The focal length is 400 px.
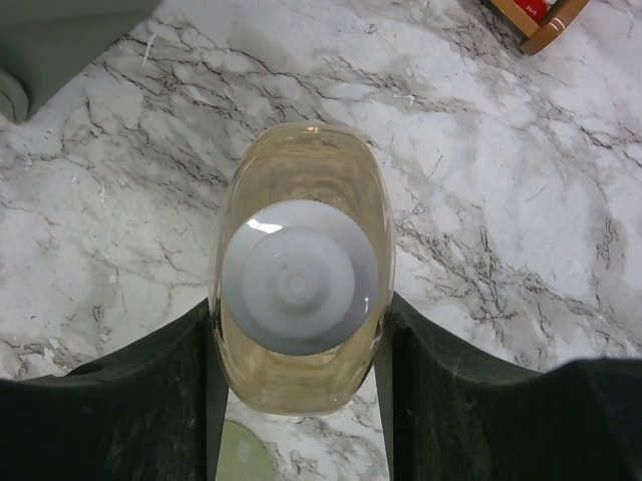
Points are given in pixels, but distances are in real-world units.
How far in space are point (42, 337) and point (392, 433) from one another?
0.301 metres

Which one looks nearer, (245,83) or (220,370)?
(220,370)

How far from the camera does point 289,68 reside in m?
0.285

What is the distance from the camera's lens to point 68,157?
28.3 centimetres

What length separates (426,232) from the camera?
304 millimetres

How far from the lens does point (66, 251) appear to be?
0.290m

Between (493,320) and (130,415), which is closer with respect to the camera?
(130,415)

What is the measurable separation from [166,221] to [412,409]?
0.832ft

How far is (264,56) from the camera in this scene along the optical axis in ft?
0.929

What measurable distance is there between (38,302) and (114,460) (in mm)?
294

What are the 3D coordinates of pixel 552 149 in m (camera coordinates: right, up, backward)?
(0.177, 0.072, -0.302)

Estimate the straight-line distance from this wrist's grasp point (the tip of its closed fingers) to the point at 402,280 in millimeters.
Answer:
172

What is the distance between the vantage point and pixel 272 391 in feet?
0.341

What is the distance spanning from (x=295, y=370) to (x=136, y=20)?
0.286 m

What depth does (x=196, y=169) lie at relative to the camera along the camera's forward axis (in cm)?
28.9

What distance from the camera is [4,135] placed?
0.279 meters

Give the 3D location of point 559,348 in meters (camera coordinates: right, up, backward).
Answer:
(0.193, -0.087, -0.320)

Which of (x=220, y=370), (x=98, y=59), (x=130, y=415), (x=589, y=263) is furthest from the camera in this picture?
(x=589, y=263)

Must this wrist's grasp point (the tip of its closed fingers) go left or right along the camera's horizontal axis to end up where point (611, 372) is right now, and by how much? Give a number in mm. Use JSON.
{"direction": "right", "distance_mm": 32}

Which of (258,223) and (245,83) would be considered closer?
(258,223)

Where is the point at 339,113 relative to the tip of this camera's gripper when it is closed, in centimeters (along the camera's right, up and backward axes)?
(1.9, 11.3, -14.1)

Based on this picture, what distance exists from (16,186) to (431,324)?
316 mm

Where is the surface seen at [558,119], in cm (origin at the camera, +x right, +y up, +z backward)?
(18.1, 9.4, -30.0)

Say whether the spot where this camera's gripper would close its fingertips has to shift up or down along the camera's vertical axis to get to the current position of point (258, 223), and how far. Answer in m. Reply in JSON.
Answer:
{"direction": "up", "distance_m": 0.022}

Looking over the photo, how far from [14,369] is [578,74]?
0.485 m

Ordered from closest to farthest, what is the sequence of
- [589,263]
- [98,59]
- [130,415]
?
[130,415] < [98,59] < [589,263]

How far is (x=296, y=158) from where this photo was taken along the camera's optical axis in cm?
11.1
